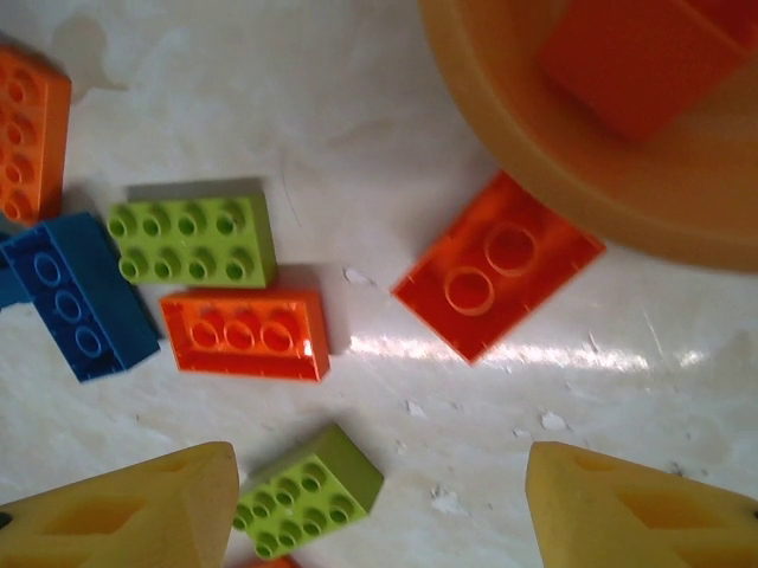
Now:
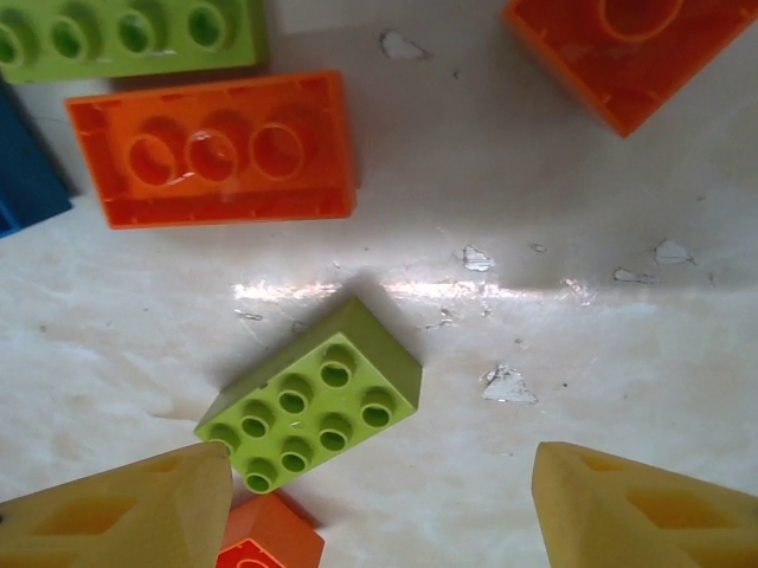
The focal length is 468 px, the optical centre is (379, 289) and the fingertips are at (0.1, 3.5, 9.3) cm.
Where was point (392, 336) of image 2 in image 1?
[363, 454]
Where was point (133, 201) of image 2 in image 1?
[194, 352]
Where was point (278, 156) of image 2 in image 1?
[277, 340]
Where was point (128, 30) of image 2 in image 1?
[194, 268]
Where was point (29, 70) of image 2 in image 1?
[141, 279]
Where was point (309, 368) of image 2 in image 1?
[295, 476]
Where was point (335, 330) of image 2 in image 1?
[312, 452]
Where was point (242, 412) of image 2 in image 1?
[254, 498]
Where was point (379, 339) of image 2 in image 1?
[351, 456]
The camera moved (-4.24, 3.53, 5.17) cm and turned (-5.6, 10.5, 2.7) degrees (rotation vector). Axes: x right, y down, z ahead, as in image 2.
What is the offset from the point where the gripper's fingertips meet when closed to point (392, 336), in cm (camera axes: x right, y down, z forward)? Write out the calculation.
Same point in image 1: (363, 454)
Lens distortion: small
With the camera's turn undone = (363, 454) rotated by (5.6, -10.5, -2.7) degrees = (284, 410)
Disparity in x = 284 − 392 = -108 px
Pixels from centre = 284 − 379 = -95 px
Depth = (focal length × move right − pixels from centre × move ahead) ÷ disparity = (468 × (-4.24) − (-95) × 5.17) ÷ (-108) = (-1984.32 − (-491.15)) ÷ (-108) = -1493.17 ÷ (-108) = 13.8 cm
Right of the camera = (x − centre x) × depth ÷ focal length = (392 − 379) × 13.8 ÷ 468 = 0.4 cm
Down from the camera = (y − centre y) × depth ÷ focal length = (336 − 289) × 13.8 ÷ 468 = 1.4 cm
From the fingertips = (right, down, depth) − fingertips = (0.4, 1.4, 13.8) − (0.1, 3.5, 9.3) = (0.3, -2.1, 4.5) cm
Between the fingers? no
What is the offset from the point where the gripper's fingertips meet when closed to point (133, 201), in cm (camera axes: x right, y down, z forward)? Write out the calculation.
Same point in image 1: (194, 352)
Lens distortion: small
With the camera's turn undone = (194, 352) rotated by (5.6, -10.5, -2.7) degrees = (91, 321)
Disparity in y = 321 − 201 = 120 px
Pixels from centre = 321 − 289 = 32 px
Depth = (focal length × move down − pixels from centre × move ahead) ÷ disparity = (468 × 3.53 − 32 × 5.17) ÷ 120 = (1652.04 − 165.44) ÷ 120 = 1486.6 ÷ 120 = 12.4 cm
Right of the camera = (x − centre x) × depth ÷ focal length = (133 − 379) × 12.4 ÷ 468 = -6.5 cm
Down from the camera = (y − centre y) × depth ÷ focal length = (201 − 289) × 12.4 ÷ 468 = -2.3 cm
From the fingertips = (right, down, depth) − fingertips = (-6.5, -2.3, 12.4) − (0.1, 3.5, 9.3) = (-6.6, -5.8, 3.1) cm
Between the fingers? no
